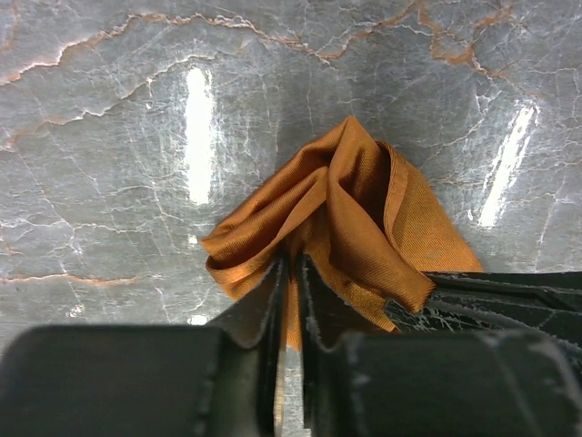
[request] is the cloth located at 346,204 left of the jaws
True or false?
[reply] false
